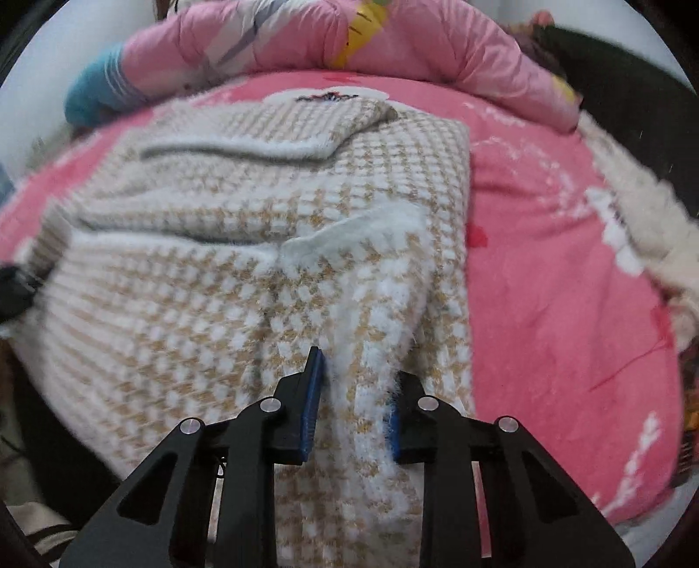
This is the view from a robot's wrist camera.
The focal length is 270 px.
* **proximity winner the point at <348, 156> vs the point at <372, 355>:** point at <372, 355>
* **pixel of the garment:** <219, 284>
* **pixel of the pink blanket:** <546, 262>
